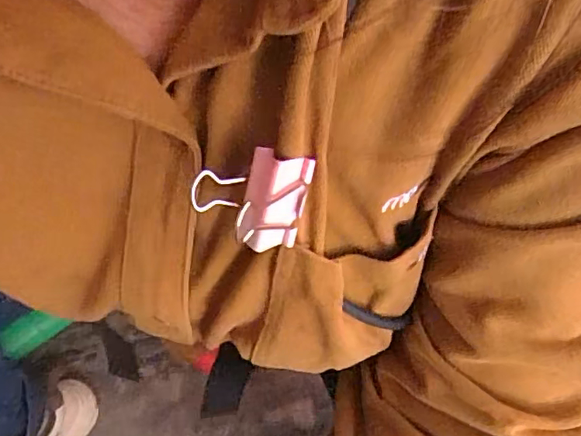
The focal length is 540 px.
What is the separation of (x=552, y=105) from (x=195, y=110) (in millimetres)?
116

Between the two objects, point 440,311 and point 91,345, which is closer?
point 440,311

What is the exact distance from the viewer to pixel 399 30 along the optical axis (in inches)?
6.07

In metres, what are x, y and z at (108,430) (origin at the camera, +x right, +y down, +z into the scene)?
(-0.249, 0.289, 0.742)

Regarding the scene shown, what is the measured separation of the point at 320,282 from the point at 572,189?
0.087m

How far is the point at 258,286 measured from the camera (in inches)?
8.42

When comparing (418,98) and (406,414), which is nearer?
(418,98)

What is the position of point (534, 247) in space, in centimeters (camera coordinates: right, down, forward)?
(8.3, 1.0, 18.4)

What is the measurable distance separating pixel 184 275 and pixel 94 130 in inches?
2.65

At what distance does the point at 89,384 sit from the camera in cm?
77.7

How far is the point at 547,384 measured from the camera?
21.3 cm

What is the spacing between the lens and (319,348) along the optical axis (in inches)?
9.24

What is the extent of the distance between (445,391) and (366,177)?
0.365 ft

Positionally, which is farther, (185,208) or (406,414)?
(406,414)

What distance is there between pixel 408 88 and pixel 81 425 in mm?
725

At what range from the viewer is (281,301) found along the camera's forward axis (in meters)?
0.215

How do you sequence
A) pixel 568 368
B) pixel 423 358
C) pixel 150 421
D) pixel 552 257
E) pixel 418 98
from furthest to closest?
pixel 150 421 → pixel 423 358 → pixel 568 368 → pixel 552 257 → pixel 418 98

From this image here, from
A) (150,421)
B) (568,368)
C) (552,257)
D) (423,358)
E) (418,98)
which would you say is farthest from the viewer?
(150,421)

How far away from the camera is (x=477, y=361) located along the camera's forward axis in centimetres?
21.9

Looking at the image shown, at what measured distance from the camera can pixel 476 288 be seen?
20.6 cm

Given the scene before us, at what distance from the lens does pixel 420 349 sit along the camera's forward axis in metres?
0.240

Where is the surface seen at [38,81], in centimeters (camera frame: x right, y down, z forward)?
(-7.9, -4.3, 17.0)
